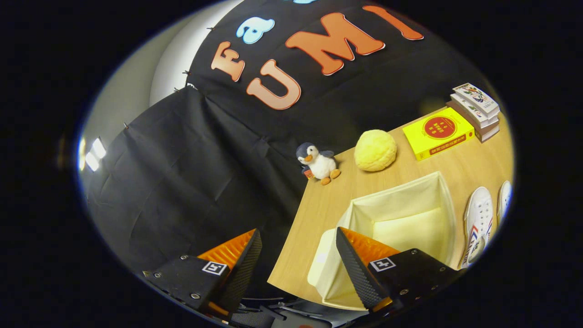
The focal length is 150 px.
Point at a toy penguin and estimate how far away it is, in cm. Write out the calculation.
Pixel: (319, 160)
Edge pixels: (296, 149), (338, 175)
Size in pixels = sqrt((338 - 296)^2 + (175 - 149)^2) = 49 px
Real size ≈ 22.6 cm
Distance = focal length * real size / size in pixels = 150 * 22.6 / 49 = 69.2 cm
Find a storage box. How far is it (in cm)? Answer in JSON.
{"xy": [403, 215], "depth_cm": 27.7}
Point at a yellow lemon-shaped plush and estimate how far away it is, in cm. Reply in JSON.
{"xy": [375, 151], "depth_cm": 43.7}
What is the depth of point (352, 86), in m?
0.548
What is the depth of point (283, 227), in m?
1.012
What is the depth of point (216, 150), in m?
0.835
